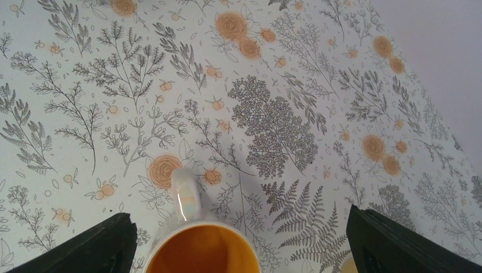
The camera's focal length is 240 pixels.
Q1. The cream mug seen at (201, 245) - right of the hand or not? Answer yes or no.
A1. no

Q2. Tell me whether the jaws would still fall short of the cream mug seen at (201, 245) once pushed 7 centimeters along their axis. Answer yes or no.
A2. yes

